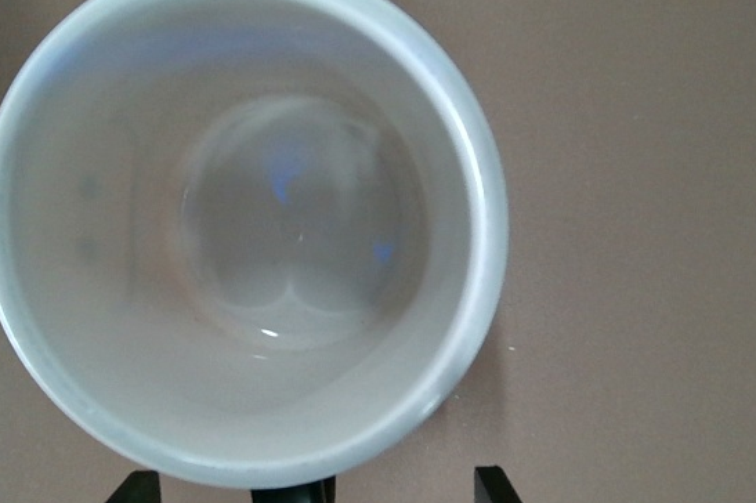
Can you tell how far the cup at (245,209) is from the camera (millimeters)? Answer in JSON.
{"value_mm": 178}

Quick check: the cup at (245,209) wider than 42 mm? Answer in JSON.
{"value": true}

